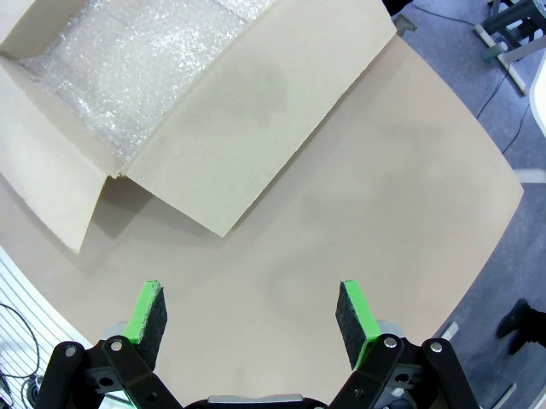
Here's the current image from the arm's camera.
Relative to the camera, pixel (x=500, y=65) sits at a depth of 1.303 meters.
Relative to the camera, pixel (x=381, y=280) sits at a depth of 0.376 meters.
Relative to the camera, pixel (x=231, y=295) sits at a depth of 0.361 meters.
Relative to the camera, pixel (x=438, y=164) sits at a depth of 0.372 meters.
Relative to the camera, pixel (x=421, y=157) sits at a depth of 0.369 meters.
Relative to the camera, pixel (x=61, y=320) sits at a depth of 0.480 meters.
